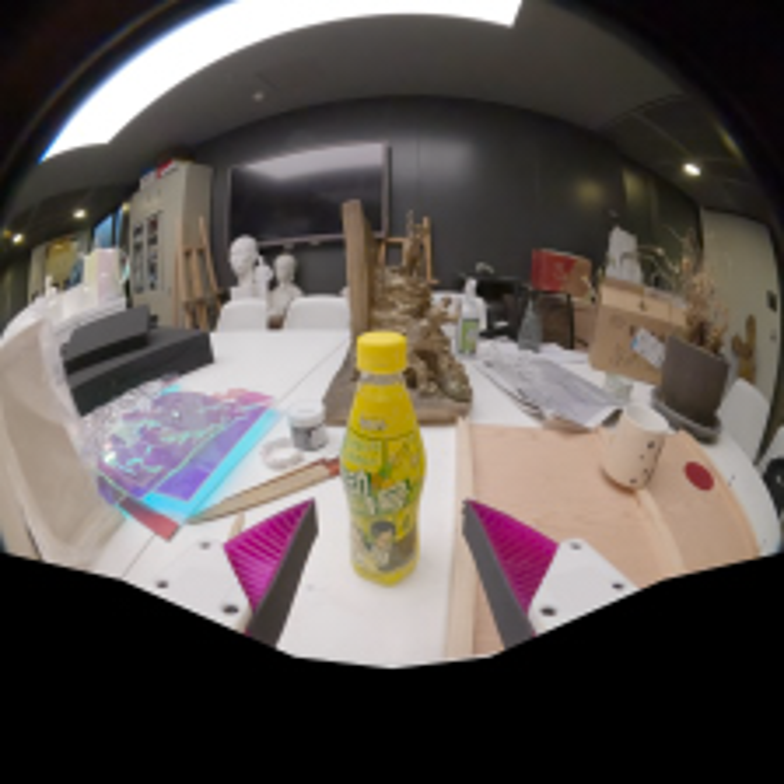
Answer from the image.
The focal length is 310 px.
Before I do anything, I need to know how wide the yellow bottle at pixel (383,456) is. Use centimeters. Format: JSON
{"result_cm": 5.8}
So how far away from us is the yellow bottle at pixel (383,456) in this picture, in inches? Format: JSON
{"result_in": 7.6}
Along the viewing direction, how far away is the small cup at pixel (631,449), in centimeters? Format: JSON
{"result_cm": 31.0}
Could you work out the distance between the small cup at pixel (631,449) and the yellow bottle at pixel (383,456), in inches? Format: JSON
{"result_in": 13.7}
